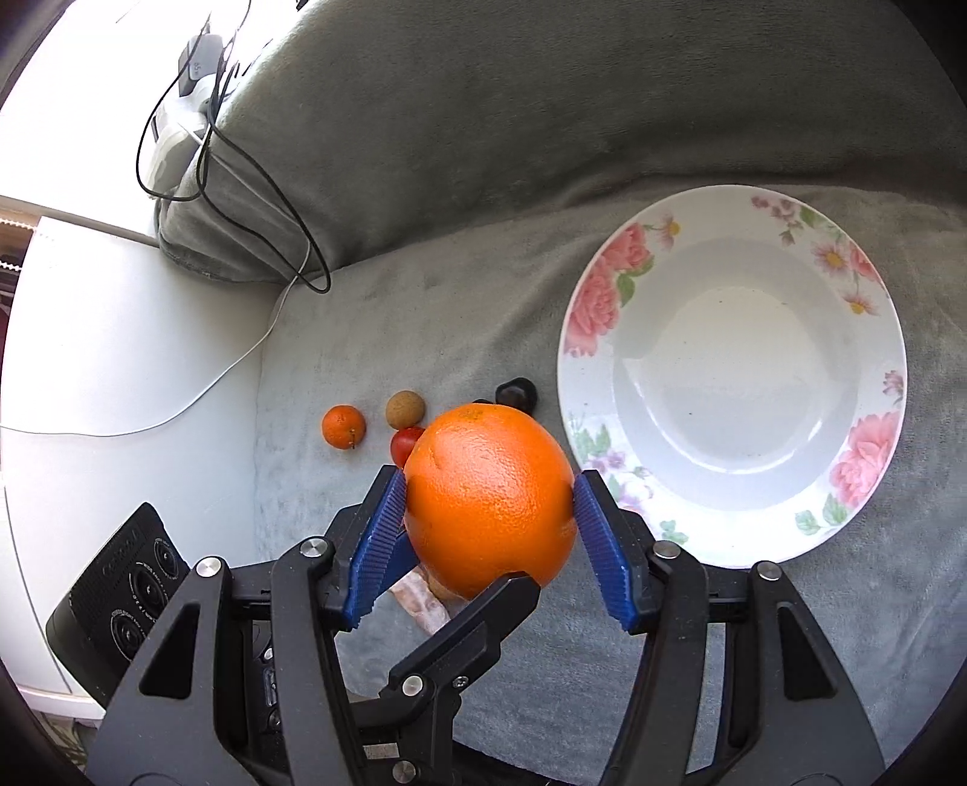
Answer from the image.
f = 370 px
In camera coordinates, the brown fruit located at 404,410 has a depth of 25.3 cm.
The distance separating the brown fruit located at 404,410 and the grey blanket located at 465,151 is roughly 17.9 cm.
To fit around the brown fruit located at 404,410, the fingers should spread 2.9 cm.
Straight-line distance, the big orange located at 488,479 to the flowered white plate located at 733,358: 13.7 cm.
